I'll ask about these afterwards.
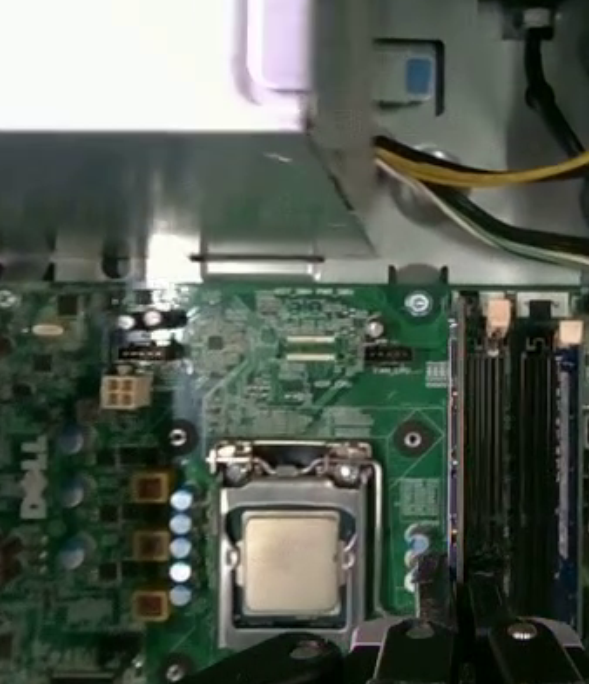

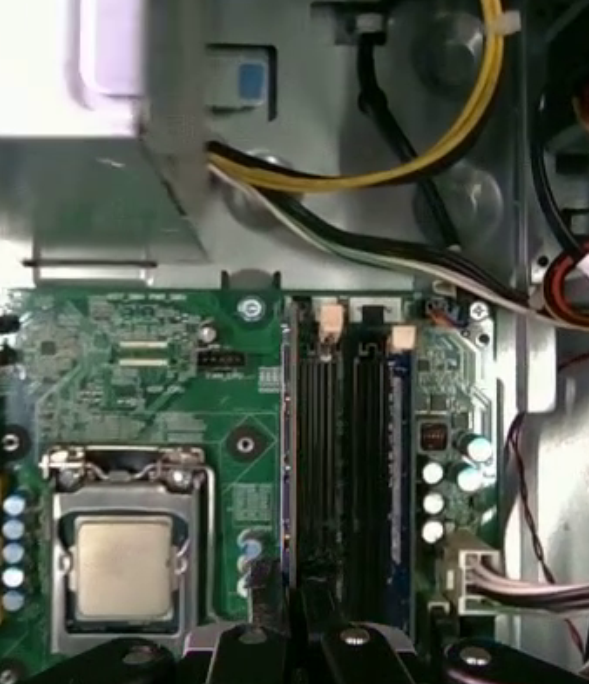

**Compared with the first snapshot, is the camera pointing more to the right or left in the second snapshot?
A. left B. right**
B. right

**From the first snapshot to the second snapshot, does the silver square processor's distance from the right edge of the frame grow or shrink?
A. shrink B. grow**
B. grow

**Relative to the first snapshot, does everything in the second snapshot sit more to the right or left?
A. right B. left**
B. left

